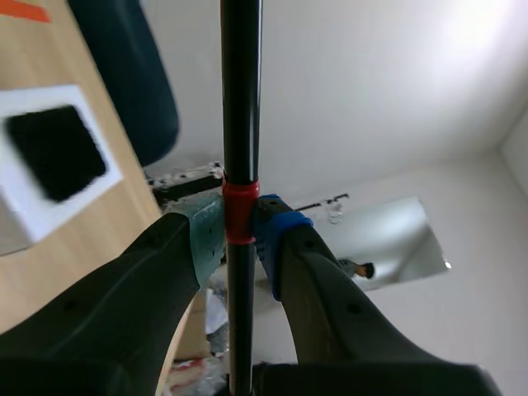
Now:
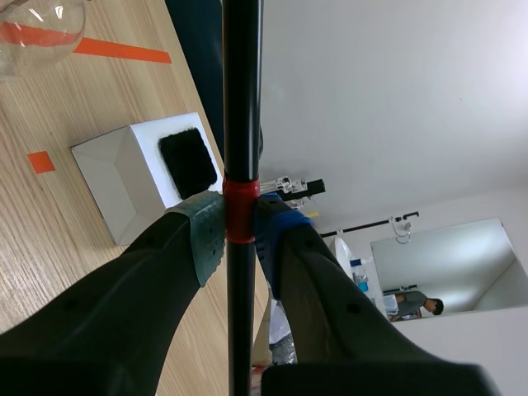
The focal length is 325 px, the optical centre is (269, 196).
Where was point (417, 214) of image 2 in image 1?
[346, 195]
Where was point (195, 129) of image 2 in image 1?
[71, 106]
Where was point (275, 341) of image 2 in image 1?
[212, 331]
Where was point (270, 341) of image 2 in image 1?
[207, 331]
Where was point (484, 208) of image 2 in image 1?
[405, 186]
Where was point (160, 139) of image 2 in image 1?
[11, 118]
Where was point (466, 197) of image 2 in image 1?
[389, 177]
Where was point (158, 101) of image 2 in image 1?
[30, 70]
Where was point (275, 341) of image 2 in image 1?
[213, 330]
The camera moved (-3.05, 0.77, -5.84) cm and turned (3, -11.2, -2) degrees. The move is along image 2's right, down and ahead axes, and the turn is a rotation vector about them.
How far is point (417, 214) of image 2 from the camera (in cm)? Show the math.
In image 1: (346, 195)
Lens distortion: small
Corrected for the turn = (346, 195) rotated by (-3, 11.2, 2) degrees = (417, 217)
Shift in y = 217 − 214 = 3 px, too small to triangulate
Depth ≈ 228.3 cm
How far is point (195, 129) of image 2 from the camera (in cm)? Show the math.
In image 1: (71, 106)
Lens distortion: small
Corrected for the turn = (71, 106) rotated by (-3, 11.2, 2) degrees = (154, 126)
Shift in x = 154 − 195 = -41 px
Pixels from centre = 154 − 269 = -115 px
Depth = (focal length × move right − pixels from centre × move ahead) / shift = (325 × (-3.05) − (-115) × (-5.84)) / (-41) = (-991.25 − 671.6) / (-41) = -1662.85 / (-41) = 40.6 cm
